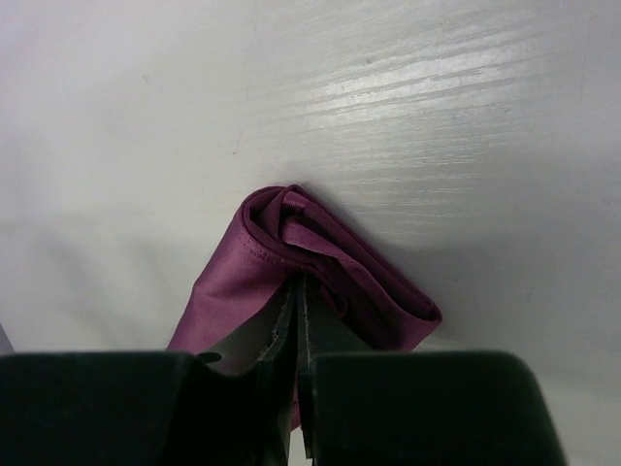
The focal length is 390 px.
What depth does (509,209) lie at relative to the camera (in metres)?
0.106

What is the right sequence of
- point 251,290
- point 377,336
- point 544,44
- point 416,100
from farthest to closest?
point 251,290, point 377,336, point 416,100, point 544,44

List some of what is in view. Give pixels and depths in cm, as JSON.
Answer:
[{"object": "napkin", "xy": [262, 262], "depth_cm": 14.2}, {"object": "table", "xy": [436, 97], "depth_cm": 10.6}]

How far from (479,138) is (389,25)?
1.58 inches

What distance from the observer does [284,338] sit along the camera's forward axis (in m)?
0.087

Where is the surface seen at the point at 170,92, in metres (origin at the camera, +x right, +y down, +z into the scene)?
(-0.061, -0.062, 0.164)

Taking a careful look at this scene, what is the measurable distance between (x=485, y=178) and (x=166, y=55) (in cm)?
13.4

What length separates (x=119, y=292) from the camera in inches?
10.35

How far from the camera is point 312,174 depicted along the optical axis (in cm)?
13.8

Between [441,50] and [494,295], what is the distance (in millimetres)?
72

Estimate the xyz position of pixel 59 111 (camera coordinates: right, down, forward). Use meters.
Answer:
(-0.148, -0.073, 0.222)

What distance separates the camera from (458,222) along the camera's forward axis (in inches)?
4.53

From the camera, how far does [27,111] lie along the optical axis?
24.5cm

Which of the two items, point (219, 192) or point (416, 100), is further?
point (219, 192)

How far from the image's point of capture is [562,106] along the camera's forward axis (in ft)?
0.297

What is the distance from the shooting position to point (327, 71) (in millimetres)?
121

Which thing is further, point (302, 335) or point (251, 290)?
point (251, 290)
